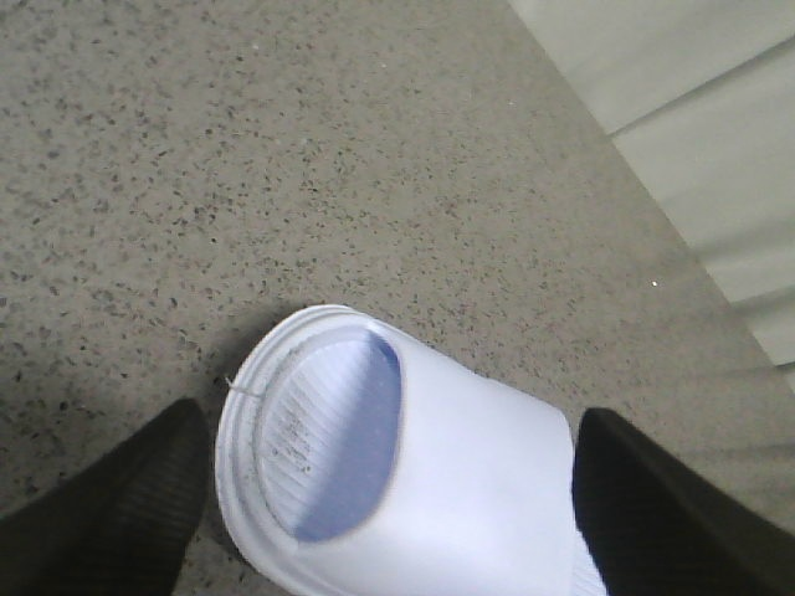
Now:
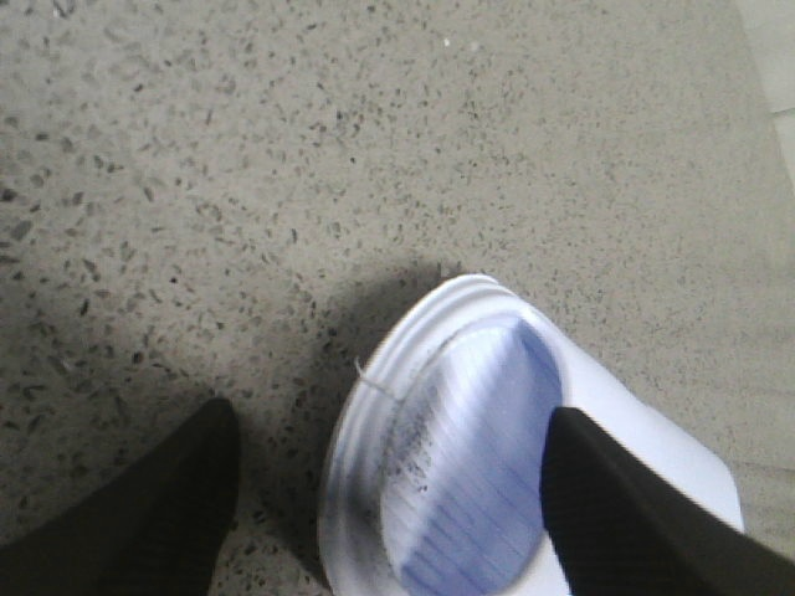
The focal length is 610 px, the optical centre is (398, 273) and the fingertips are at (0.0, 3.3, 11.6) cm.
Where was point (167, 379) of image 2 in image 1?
[88, 418]
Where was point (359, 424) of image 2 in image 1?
[232, 419]
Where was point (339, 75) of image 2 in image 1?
[191, 182]
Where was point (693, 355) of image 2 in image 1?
[571, 345]
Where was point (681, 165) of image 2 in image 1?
[521, 194]
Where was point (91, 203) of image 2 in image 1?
[13, 303]
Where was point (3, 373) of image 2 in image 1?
out of view
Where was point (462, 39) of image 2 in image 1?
[291, 137]
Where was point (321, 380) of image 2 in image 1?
[214, 405]
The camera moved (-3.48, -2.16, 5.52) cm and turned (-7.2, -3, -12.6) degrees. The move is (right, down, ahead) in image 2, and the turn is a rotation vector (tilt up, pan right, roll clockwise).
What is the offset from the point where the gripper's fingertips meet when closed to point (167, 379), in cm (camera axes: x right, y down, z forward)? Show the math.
Match in image 1: (88, 418)
Lens distortion: small
With the camera's turn undone = (88, 418) rotated by (7.2, 3, 12.6) degrees = (116, 273)
Disparity in y = 273 - 379 = -106 px
Pixels from centre = 273 - 273 = 0 px
Depth = (focal length * move down - pixels from centre * move ahead) / disparity = (610 * (-2.16) - 0 * 5.52) / (-106) = (-1317.6 - 0) / (-106) = -1317.6 / (-106) = 12.4 cm
Right of the camera = (x - centre x) * depth / focal length = (167 - 398) * 12.4 / 610 = -4.7 cm
Down from the camera = (y - centre y) * depth / focal length = (379 - 273) * 12.4 / 610 = 2.2 cm
From the fingertips = (right, down, depth) - fingertips = (-4.7, 2.2, 12.4) - (0.0, 3.3, 11.6) = (-4.7, -1.1, 0.8) cm
Between the fingers? maybe
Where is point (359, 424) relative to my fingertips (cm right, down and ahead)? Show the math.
Match in image 1: (232, 419)
Lens distortion: small
With the camera's turn undone = (232, 419) rotated by (7.2, 3, 12.6) degrees = (250, 304)
Disparity in y = 304 - 424 = -120 px
Pixels from centre = 304 - 273 = 31 px
Depth = (focal length * move down - pixels from centre * move ahead) / disparity = (610 * (-2.16) - 31 * 5.52) / (-120) = (-1317.6 - 171.12) / (-120) = -1488.72 / (-120) = 12.4 cm
Right of the camera = (x - centre x) * depth / focal length = (359 - 398) * 12.4 / 610 = -0.8 cm
Down from the camera = (y - centre y) * depth / focal length = (424 - 273) * 12.4 / 610 = 3.1 cm
From the fingertips = (right, down, depth) - fingertips = (-0.8, 3.1, 12.4) - (0.0, 3.3, 11.6) = (-0.8, -0.2, 0.8) cm
Between the fingers? maybe
